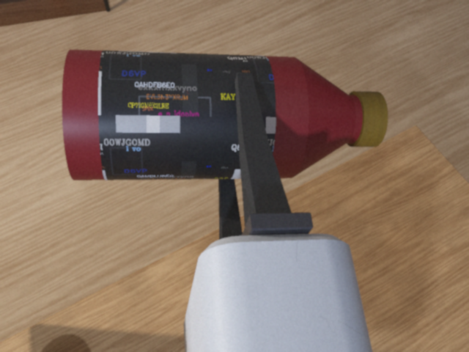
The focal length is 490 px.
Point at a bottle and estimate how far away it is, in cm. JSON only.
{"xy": [198, 116], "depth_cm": 21.7}
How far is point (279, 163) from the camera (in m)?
0.235
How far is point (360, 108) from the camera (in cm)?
25.0
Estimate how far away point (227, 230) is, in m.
0.254
